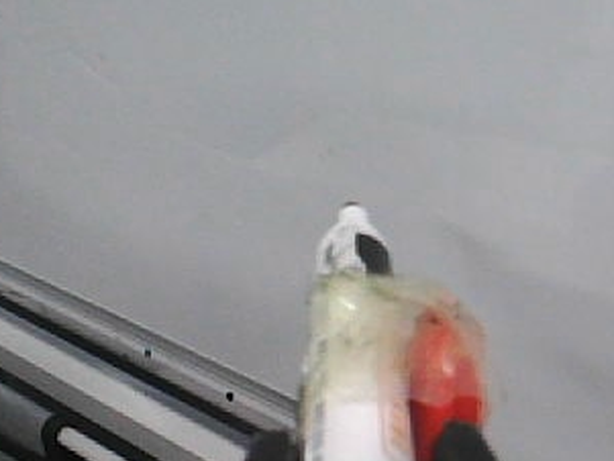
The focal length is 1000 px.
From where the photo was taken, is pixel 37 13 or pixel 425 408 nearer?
pixel 425 408

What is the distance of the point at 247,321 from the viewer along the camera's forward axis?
1.163ft

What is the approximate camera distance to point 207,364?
15.27 inches

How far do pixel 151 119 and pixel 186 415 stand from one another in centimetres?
15.7

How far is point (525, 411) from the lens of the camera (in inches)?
11.01

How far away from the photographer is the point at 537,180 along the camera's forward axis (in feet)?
0.777

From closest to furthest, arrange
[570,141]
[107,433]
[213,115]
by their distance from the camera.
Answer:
[570,141] → [213,115] → [107,433]

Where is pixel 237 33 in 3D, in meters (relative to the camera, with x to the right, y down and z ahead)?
(-0.019, -0.056, 0.285)

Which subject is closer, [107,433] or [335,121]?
[335,121]

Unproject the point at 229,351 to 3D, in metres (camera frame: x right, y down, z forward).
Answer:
(-0.029, 0.045, 0.372)

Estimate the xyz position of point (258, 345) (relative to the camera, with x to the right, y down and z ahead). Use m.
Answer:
(-0.017, 0.041, 0.357)

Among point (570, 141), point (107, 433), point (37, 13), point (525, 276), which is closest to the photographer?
point (570, 141)

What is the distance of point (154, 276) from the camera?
1.260ft

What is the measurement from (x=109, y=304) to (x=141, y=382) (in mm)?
54

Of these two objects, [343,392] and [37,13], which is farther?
[37,13]

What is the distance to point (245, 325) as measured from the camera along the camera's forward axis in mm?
356

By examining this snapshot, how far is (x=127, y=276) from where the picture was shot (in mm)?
398

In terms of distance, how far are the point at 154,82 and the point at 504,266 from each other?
0.434 feet

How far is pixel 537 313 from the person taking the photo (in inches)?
10.16

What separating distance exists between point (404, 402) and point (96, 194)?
10.75 inches

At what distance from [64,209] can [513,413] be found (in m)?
0.207

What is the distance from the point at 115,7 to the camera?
12.50 inches

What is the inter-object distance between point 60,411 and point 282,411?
214mm
